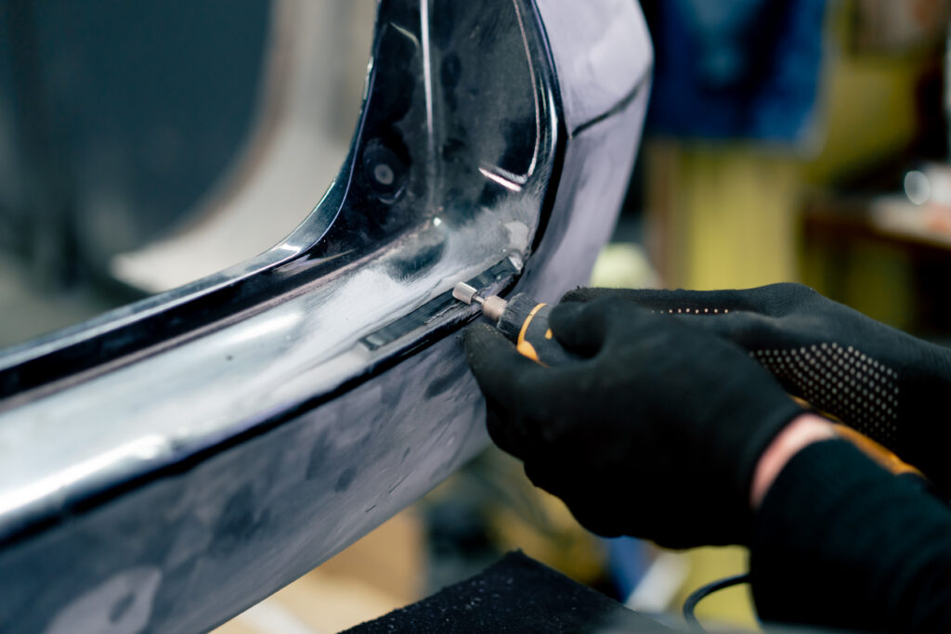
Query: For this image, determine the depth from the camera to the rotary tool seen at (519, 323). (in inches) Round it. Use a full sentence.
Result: From the viewpoint of this photo, the rotary tool seen at (519, 323) is 23 in away.
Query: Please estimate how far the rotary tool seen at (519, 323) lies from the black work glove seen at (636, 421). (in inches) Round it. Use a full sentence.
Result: The distance separating the rotary tool seen at (519, 323) and the black work glove seen at (636, 421) is roughly 4 in.
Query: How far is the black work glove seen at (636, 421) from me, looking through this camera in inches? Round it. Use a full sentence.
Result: Relative to the camera, the black work glove seen at (636, 421) sits at a depth of 20 in.
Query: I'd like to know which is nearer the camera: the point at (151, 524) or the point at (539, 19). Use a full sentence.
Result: Out of the point at (151, 524) and the point at (539, 19), closest to the camera is the point at (151, 524).
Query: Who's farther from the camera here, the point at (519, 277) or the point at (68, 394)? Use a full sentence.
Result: Of the pair the point at (519, 277) and the point at (68, 394), the one farther out is the point at (519, 277).
